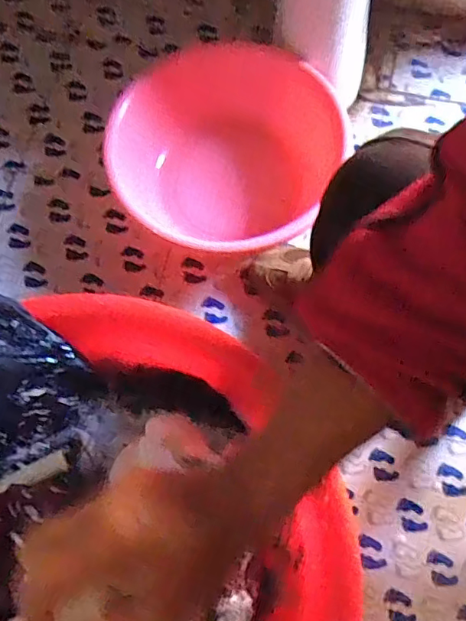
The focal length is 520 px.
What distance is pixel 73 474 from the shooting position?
25.99 inches

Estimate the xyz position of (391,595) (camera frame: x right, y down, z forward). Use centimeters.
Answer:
(22.1, 39.8, 69.1)

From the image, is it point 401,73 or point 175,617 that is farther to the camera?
point 401,73

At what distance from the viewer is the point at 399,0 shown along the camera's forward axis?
1025 mm

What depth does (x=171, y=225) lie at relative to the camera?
34.21 inches

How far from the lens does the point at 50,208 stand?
0.967 m

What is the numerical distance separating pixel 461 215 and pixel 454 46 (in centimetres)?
95.4

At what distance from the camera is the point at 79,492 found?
655 millimetres

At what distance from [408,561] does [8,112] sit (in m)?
1.058

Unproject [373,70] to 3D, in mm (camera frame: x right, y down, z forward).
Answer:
(269, -451, 999)

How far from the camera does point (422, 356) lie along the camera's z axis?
0.261 m

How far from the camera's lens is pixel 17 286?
92.2 cm

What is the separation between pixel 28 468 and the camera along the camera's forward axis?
654mm

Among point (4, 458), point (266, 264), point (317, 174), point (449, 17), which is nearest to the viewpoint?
point (4, 458)

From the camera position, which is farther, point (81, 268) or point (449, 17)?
point (449, 17)

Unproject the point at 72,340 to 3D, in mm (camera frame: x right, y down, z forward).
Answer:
(-210, 42, 710)

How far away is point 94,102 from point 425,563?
985 millimetres

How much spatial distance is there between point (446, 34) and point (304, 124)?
39.6 cm

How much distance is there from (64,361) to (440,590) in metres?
0.599

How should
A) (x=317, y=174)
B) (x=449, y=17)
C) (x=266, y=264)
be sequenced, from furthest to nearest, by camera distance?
(x=449, y=17)
(x=317, y=174)
(x=266, y=264)

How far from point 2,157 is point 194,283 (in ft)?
1.497

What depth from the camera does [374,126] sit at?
967mm

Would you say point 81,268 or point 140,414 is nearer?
point 140,414
